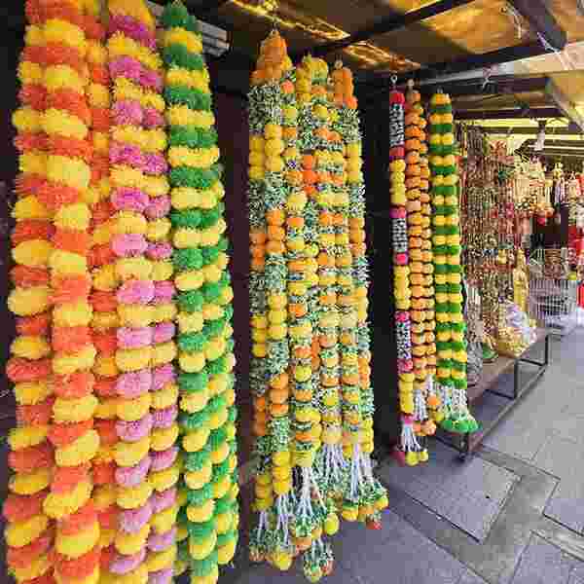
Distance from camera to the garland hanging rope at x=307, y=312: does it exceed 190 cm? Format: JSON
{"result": false}
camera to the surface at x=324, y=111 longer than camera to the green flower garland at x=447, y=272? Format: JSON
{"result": false}
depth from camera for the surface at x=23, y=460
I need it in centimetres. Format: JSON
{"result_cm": 76.9}
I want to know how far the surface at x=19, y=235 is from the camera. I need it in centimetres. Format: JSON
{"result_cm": 76.2}
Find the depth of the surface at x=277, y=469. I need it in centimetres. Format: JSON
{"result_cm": 118.5}
